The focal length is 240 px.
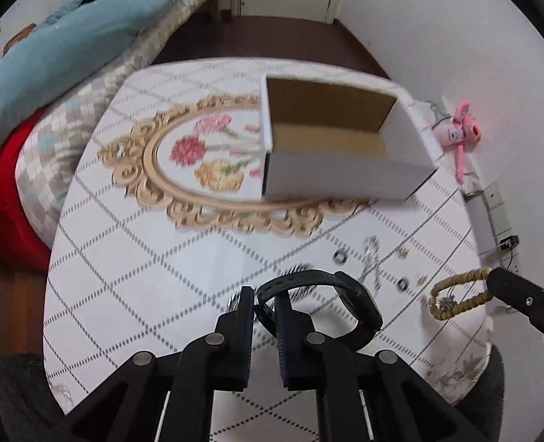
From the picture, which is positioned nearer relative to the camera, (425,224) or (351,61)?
(425,224)

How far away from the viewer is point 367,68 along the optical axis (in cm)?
123.6

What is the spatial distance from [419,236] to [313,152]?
0.168m

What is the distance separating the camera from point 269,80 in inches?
9.00

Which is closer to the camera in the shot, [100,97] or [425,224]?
[425,224]

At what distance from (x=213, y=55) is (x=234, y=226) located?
4.456 ft

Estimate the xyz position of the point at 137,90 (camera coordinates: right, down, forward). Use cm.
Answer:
(-22.0, -22.0, 30.2)

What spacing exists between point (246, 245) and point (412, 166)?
0.176 meters

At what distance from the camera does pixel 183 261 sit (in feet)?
0.664

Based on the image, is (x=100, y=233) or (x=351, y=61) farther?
(x=351, y=61)

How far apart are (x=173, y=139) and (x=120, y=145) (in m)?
0.076

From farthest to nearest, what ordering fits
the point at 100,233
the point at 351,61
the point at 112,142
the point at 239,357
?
the point at 351,61, the point at 112,142, the point at 100,233, the point at 239,357

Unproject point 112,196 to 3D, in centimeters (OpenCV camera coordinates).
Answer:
(-17.9, -2.9, 22.1)

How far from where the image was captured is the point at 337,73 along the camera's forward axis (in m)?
0.361

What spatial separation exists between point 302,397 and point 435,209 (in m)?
0.271

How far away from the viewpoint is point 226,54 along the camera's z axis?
1.121m

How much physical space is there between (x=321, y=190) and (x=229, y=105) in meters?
0.178

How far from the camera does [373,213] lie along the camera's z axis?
0.799 ft

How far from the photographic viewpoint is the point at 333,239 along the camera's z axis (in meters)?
0.226

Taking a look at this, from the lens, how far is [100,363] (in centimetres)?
14.9

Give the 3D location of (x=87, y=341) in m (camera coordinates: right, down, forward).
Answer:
(-0.180, 0.116, 0.155)

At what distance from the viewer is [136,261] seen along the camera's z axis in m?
0.196

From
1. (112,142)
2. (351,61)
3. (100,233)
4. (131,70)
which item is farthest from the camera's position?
(351,61)
